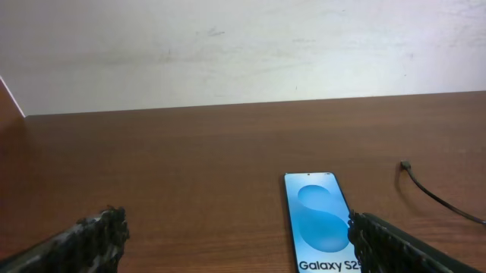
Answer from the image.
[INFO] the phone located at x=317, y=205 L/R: Right
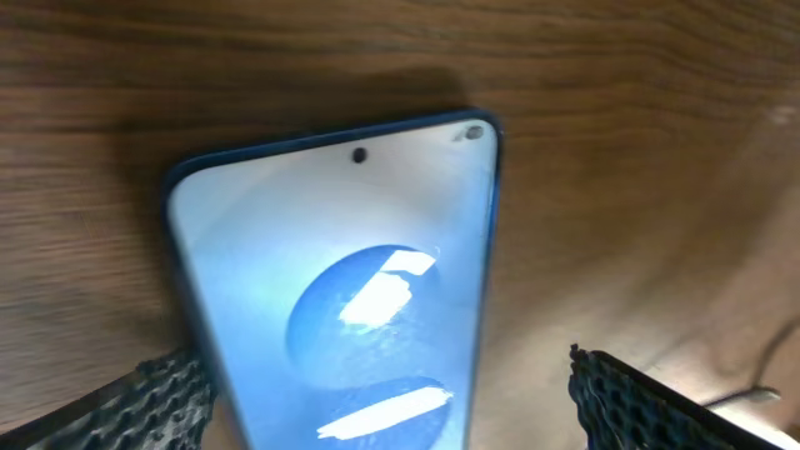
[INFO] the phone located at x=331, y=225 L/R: Left
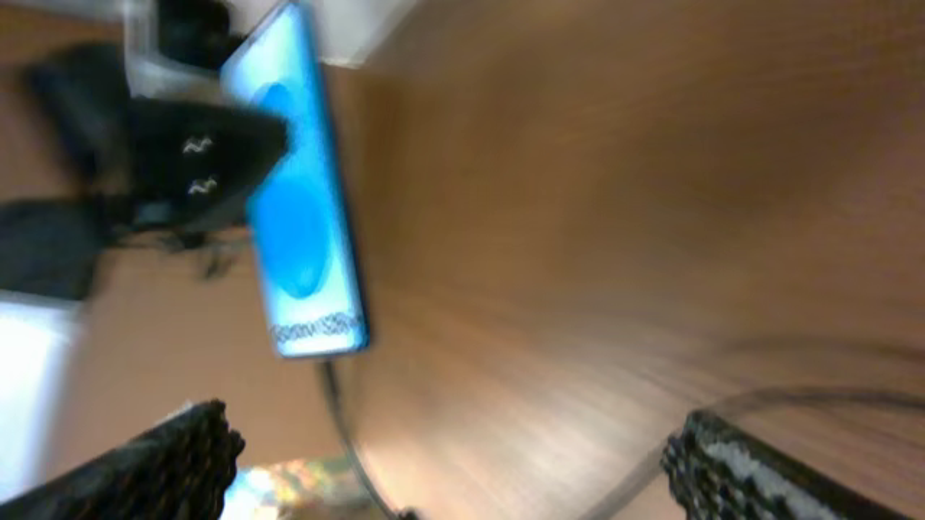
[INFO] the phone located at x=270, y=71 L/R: Left
